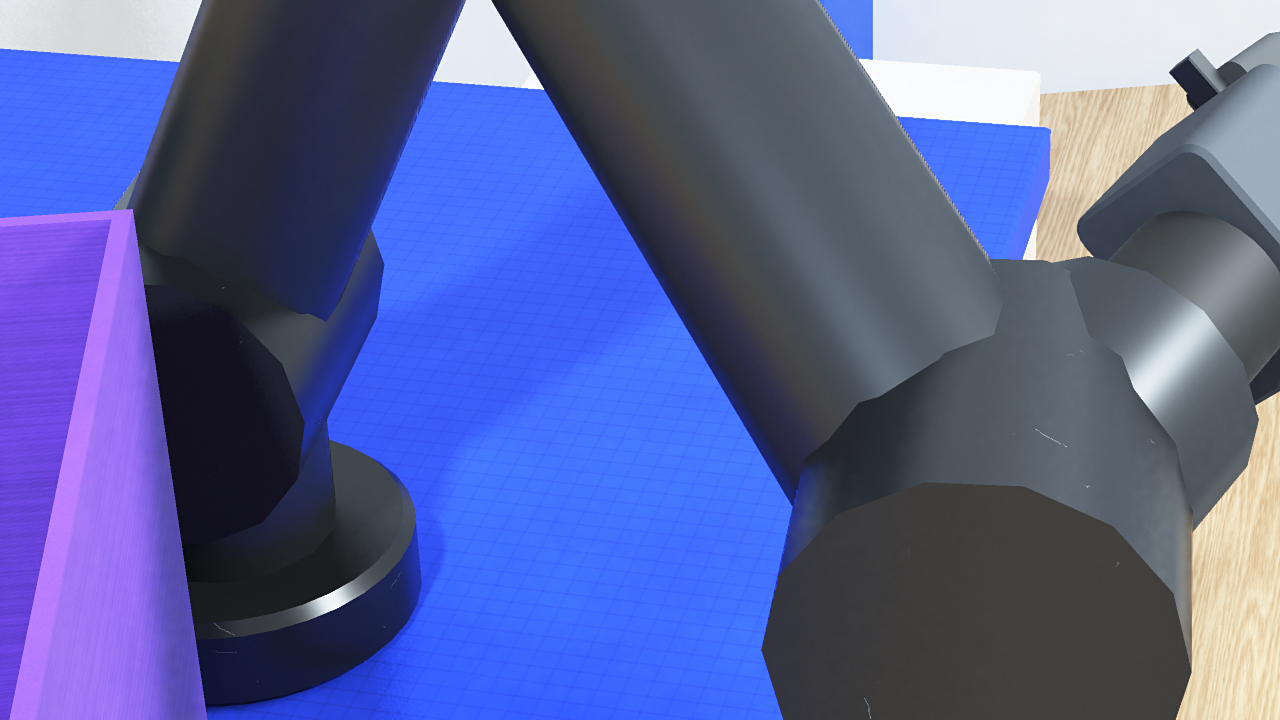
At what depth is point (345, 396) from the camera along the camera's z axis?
1188 mm

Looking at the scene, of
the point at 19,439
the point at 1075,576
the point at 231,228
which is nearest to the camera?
the point at 1075,576

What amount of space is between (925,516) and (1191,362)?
105mm

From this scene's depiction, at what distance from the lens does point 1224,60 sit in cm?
351.0

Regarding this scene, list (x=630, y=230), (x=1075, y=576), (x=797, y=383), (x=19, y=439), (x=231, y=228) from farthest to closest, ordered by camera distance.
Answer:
(x=231, y=228) > (x=19, y=439) > (x=630, y=230) > (x=797, y=383) > (x=1075, y=576)

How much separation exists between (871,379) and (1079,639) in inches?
3.29

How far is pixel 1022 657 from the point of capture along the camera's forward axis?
2.268 feet

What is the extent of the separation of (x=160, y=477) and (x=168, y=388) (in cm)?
8.9

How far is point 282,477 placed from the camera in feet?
3.17

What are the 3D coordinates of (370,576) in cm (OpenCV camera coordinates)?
(-9.3, 7.5, 101.5)

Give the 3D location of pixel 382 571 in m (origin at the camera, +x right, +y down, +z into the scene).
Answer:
(-0.089, 0.073, 1.019)

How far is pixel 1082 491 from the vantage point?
2.218 feet

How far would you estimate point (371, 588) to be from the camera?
3.326ft

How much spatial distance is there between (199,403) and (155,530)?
4.33 inches

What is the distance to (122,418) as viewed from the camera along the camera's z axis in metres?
0.80

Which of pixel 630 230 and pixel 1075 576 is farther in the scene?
pixel 630 230

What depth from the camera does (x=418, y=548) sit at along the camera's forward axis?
1.06 m

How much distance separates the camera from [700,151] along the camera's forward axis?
2.490 ft

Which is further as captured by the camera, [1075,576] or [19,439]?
[19,439]

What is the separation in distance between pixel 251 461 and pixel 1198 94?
33.1 cm

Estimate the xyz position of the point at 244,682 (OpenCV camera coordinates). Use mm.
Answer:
(-134, 110, 1001)

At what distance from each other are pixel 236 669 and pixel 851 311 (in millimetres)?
348
